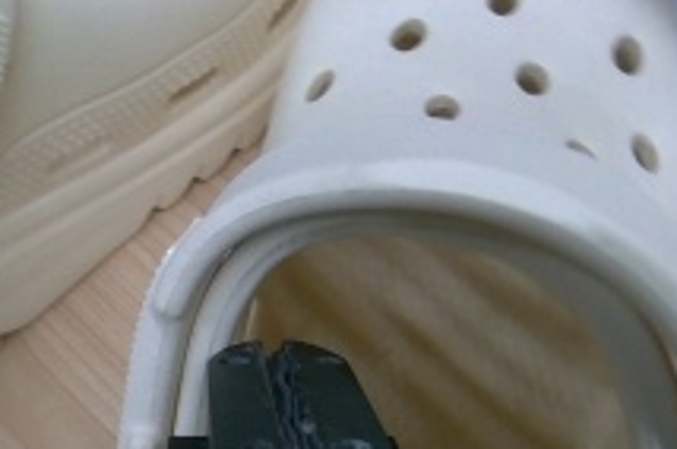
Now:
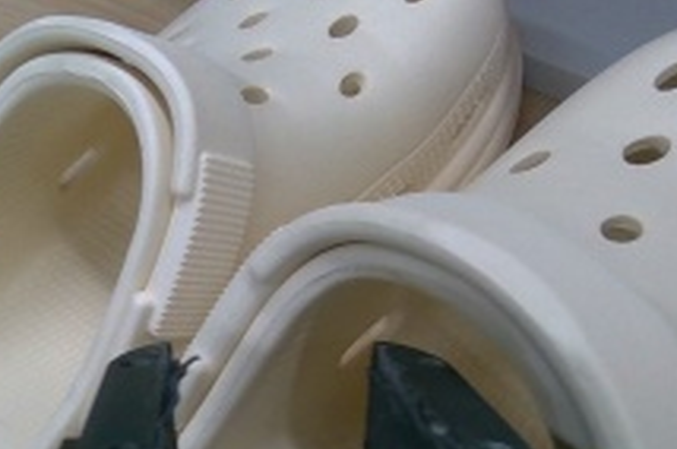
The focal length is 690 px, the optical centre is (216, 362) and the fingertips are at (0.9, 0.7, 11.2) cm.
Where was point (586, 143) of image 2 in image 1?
[356, 49]
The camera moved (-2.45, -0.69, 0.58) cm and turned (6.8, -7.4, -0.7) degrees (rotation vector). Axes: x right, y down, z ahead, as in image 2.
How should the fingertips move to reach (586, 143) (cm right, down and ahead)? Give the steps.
In image 1: (356, 49)
Lens distortion: small
Corrected for the turn = (356, 49) rotated by (-6.8, 7.4, 0.7) degrees = (446, 136)
Disparity in x = 446 - 586 = -140 px
Pixels from centre = 446 - 216 = 230 px
Depth = (focal length · move right - pixels from centre · move ahead) / disparity = (690 · (-2.45) - 230 · 0.58) / (-140) = (-1690.5 - 133.4) / (-140) = -1823.9 / (-140) = 13.0 cm
Right of the camera = (x - centre x) · depth / focal length = (586 - 216) · 13.0 / 690 = 7.0 cm
Down from the camera = (y - centre y) · depth / focal length = (143 - 362) · 13.0 / 690 = -4.1 cm
From the fingertips = (right, down, depth) - fingertips = (7.0, -4.1, 13.0) - (0.9, 0.7, 11.2) = (6.1, -4.8, 1.8) cm
Between the fingers? no
